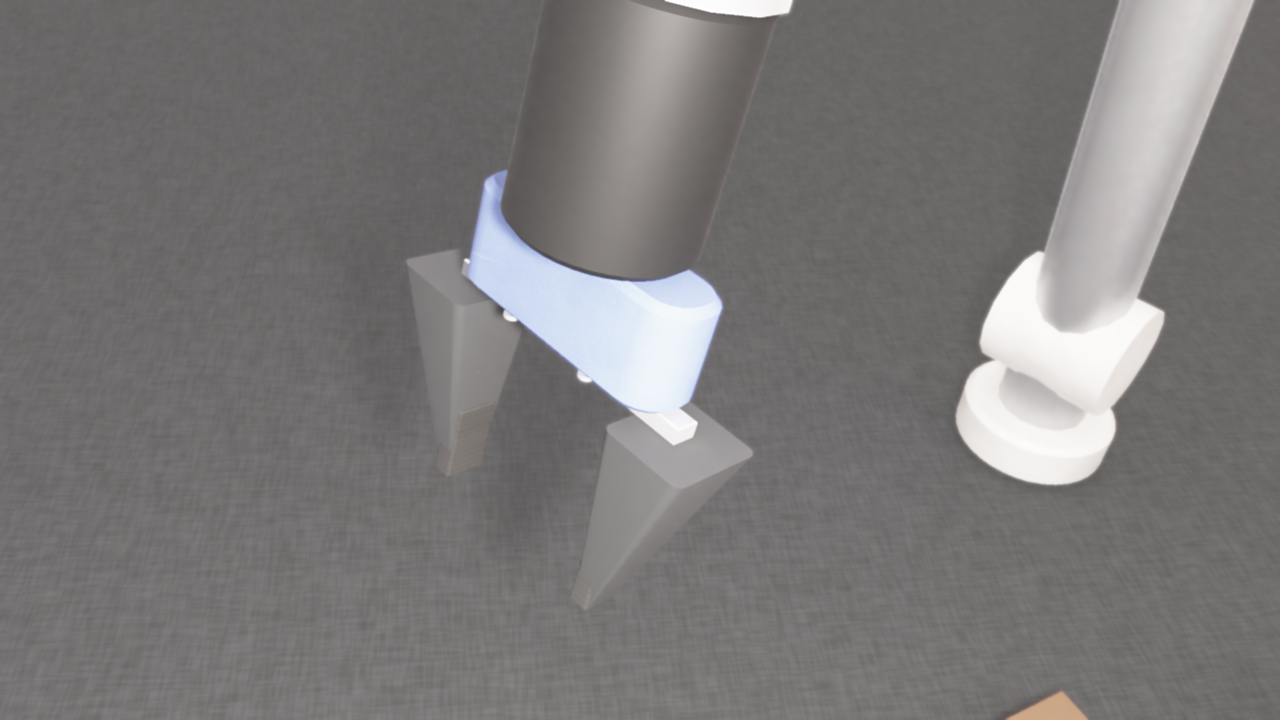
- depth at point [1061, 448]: 78 cm
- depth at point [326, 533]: 71 cm
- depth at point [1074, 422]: 80 cm
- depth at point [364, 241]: 97 cm
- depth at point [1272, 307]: 101 cm
